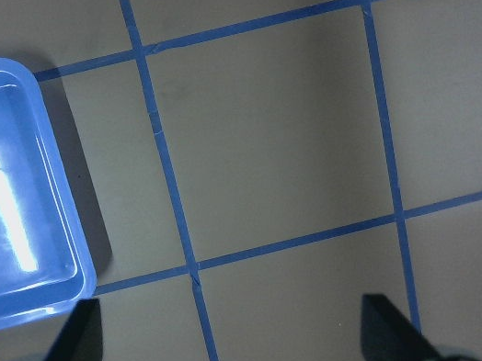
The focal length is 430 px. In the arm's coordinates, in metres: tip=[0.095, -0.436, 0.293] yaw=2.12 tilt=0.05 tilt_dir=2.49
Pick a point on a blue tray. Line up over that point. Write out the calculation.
Blue tray: pixel (5, 262)
Going straight down, the gripper lands at: (195, 180)
Offset right in the picture ~ -0.207 m
Offset up in the picture ~ -0.083 m
Picture right, in the arm's axes = (cos(yaw), sin(yaw)) = (cos(2.12), sin(2.12)) = (-0.522, 0.853)
Picture up, in the arm's axes = (-sin(yaw), cos(yaw)) = (-0.853, -0.522)
Move = offset right * picture right + offset up * picture up = -0.207 * (-0.522, 0.853) + (-0.083) * (-0.853, -0.522) = (0.179, -0.133) m
New position = tip + move = (0.095, -0.436) + (0.179, -0.133) = (0.274, -0.569) m
Length of the move = sqrt(0.179**2 + (-0.133)**2) = 0.223 m
Lined up before moving (within 0.02 m)? 0.223 >= 0.02, so no
